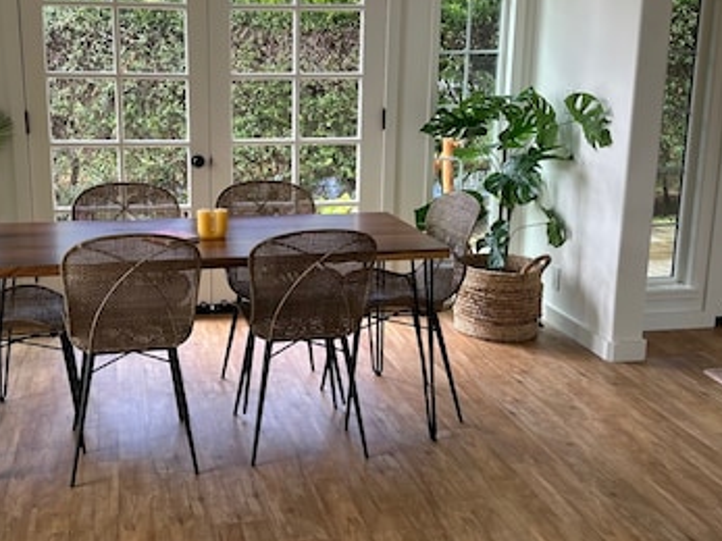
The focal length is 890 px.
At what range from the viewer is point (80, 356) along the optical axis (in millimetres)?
4270

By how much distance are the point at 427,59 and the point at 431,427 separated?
2207 millimetres

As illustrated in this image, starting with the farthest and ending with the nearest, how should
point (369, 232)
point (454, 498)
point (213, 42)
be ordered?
point (213, 42) > point (369, 232) > point (454, 498)

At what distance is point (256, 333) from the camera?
3020 millimetres

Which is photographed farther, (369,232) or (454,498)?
(369,232)

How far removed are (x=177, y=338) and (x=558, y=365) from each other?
2.00m

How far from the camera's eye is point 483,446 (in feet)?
10.9

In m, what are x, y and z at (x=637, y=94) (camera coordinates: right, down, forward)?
(1.19, -0.77, 3.95)

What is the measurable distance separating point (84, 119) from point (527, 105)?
2.23 m

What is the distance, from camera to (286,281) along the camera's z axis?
116 inches

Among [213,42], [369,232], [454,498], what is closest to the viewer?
[454,498]

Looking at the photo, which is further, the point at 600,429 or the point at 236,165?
the point at 236,165

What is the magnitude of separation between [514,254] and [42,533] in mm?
3250

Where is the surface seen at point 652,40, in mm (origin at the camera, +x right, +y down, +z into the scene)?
(1239, -987, 3898)

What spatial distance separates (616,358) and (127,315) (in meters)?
2.44

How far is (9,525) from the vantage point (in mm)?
2632

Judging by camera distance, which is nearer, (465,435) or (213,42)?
(465,435)

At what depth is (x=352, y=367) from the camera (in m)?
3.21

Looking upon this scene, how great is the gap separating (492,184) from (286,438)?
5.82 ft

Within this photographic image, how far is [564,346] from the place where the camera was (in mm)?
4492

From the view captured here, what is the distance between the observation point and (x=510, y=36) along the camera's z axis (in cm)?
484

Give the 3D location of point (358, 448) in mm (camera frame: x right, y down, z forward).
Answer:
(-12, 648, 3264)

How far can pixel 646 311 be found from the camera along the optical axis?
15.4ft
